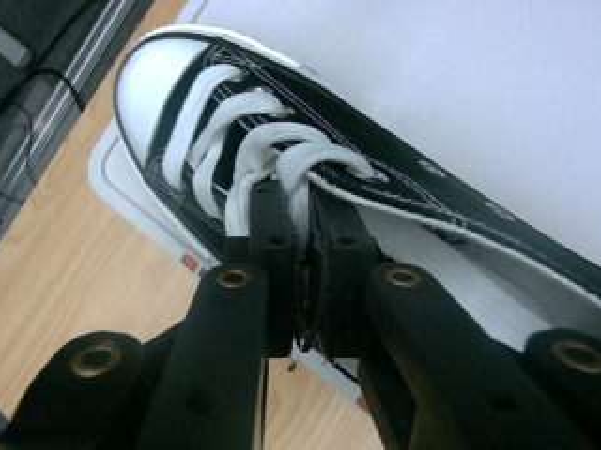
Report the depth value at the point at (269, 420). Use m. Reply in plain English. Relative to the camera, the point at (269, 420) sits at a depth of 0.365 metres.
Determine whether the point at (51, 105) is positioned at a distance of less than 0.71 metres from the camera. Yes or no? no
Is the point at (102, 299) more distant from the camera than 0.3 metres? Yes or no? yes
